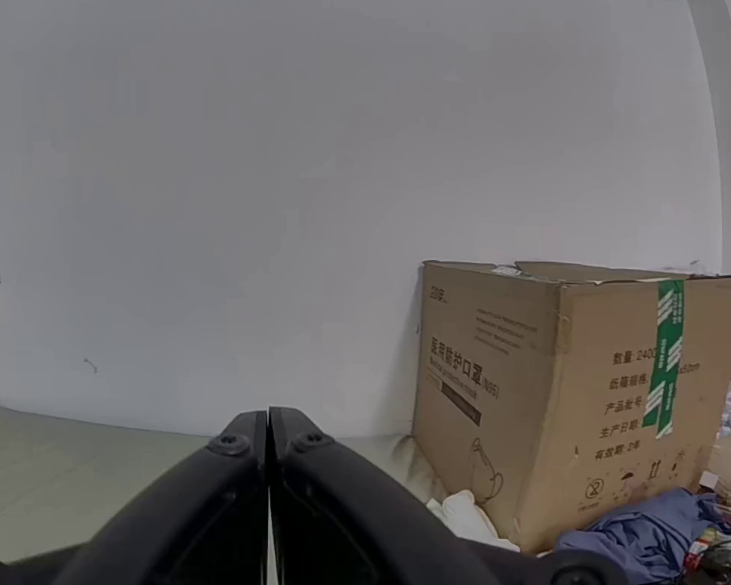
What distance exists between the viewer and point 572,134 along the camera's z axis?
1233 millimetres

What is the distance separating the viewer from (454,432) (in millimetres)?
930

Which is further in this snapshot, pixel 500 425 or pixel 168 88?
pixel 168 88

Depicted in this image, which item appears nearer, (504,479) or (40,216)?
(504,479)

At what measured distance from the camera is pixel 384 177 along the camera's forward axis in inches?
44.47

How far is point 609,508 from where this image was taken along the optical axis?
2.182 feet

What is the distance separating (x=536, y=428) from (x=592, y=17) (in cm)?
140.5

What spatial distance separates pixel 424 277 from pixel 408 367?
0.26m

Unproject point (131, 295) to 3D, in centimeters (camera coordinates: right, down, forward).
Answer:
(-61.7, 2.3, 103.0)

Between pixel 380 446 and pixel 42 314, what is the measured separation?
3.320 feet

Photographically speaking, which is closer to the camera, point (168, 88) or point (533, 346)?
point (533, 346)

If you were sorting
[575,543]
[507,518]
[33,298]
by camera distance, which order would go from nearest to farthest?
[575,543], [507,518], [33,298]

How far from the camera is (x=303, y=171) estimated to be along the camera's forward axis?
3.558 ft

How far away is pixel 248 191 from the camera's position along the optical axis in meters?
1.06

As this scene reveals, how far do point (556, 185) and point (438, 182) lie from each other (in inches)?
15.93

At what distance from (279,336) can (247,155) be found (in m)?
0.49

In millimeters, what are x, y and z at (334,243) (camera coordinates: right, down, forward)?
(-81, -127, 1124)

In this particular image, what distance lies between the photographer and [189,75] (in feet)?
3.24

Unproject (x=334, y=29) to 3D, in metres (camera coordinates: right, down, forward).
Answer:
(-0.060, -0.729, 1.051)

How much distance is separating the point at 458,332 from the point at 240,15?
1.01 metres

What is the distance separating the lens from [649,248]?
4.463ft

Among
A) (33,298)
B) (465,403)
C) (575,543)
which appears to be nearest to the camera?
(575,543)

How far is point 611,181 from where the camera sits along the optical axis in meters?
1.28
